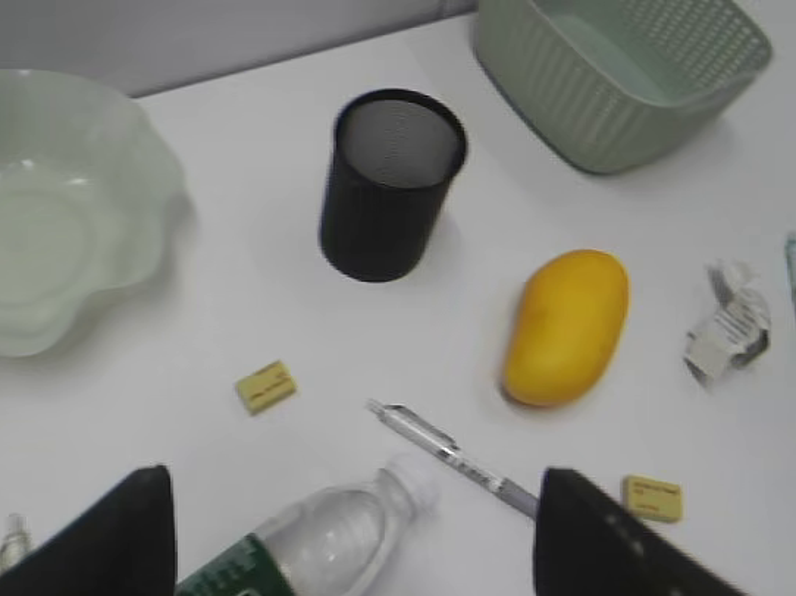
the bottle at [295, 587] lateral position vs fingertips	2.3 centimeters to the left
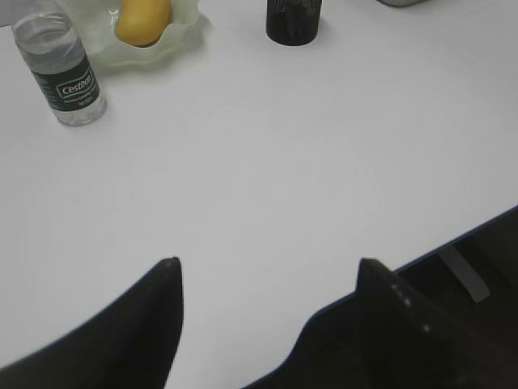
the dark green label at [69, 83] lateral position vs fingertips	20.3 centimeters to the left
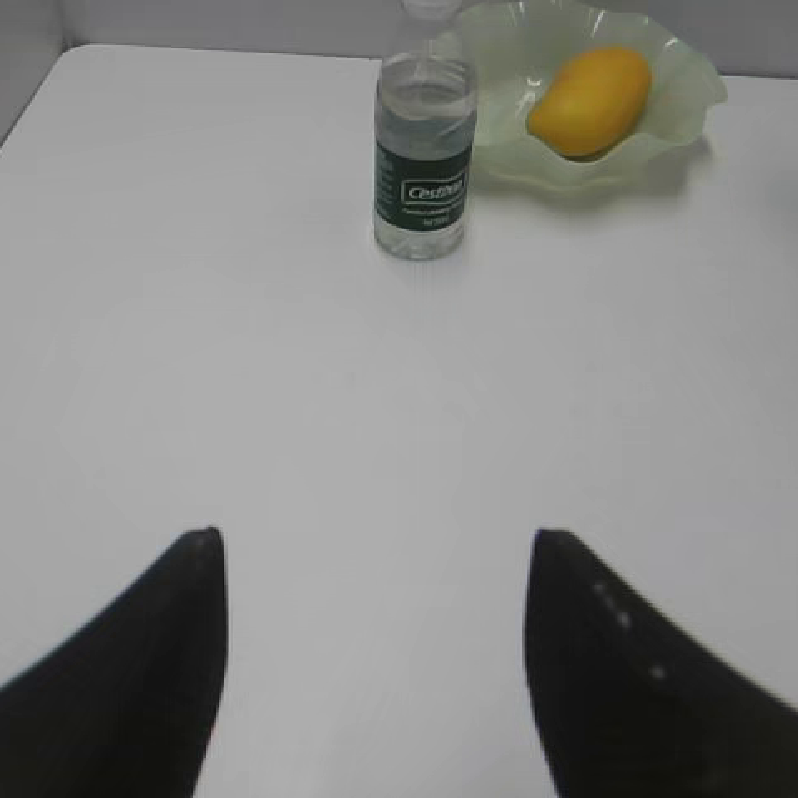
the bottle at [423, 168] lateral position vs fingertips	3.4 centimeters to the right
